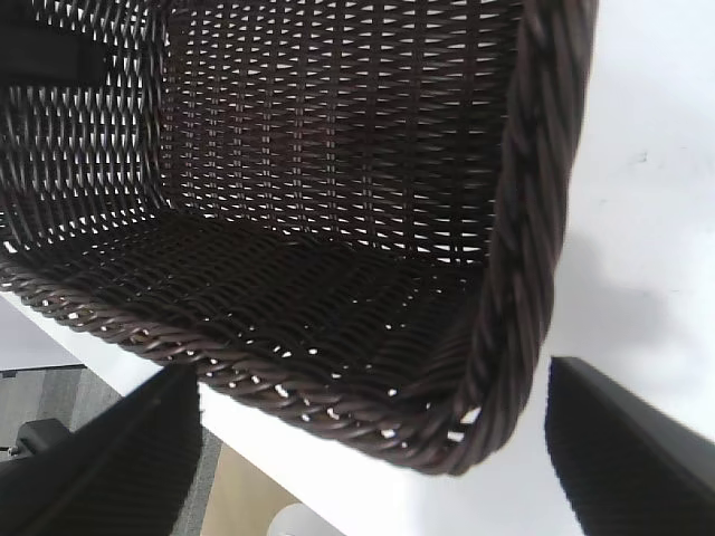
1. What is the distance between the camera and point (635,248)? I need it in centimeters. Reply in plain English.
Looking through the camera, point (635,248) is about 26.5cm away.
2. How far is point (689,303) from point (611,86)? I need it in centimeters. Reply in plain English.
A straight line from point (689,303) to point (611,86) would be 10.9cm long.
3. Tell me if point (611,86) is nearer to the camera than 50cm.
yes
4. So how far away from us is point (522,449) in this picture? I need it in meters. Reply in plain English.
Along the camera's viewing axis, point (522,449) is 0.281m out.
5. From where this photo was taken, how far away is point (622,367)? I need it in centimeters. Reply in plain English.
Measured from the camera, point (622,367) is 26.1cm away.
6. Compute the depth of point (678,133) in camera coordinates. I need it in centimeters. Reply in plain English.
The distance between the lens and point (678,133) is 26.2cm.
